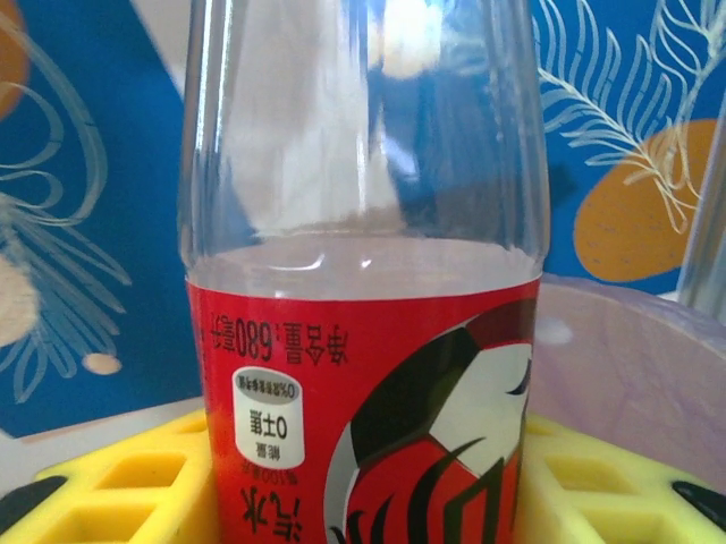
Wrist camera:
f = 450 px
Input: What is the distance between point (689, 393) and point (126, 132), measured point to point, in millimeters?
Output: 396 millimeters
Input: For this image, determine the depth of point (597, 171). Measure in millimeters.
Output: 359 millimeters
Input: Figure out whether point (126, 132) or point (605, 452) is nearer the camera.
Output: point (605, 452)
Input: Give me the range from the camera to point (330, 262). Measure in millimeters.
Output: 60 millimeters
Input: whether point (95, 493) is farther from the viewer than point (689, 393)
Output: nope
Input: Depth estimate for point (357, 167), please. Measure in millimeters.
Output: 72 millimeters
